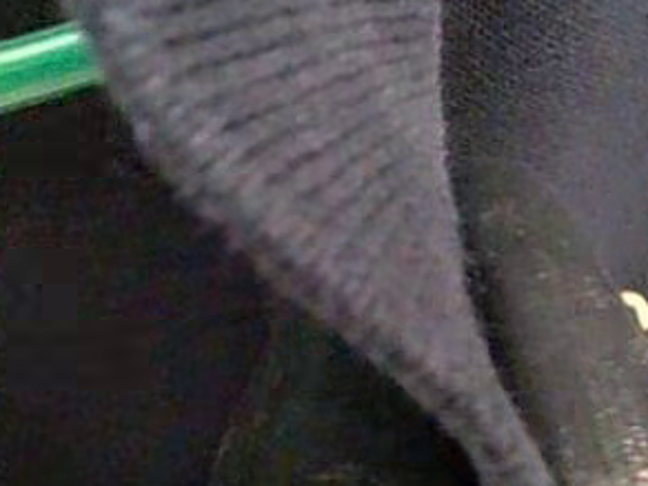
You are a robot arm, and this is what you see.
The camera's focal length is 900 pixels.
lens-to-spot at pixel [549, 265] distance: 6.7 centimeters.
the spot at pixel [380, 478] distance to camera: 5.7 centimeters.
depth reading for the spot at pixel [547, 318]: 6.3 centimeters.
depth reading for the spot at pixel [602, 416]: 5.8 centimeters.
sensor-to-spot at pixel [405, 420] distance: 6.0 centimeters.
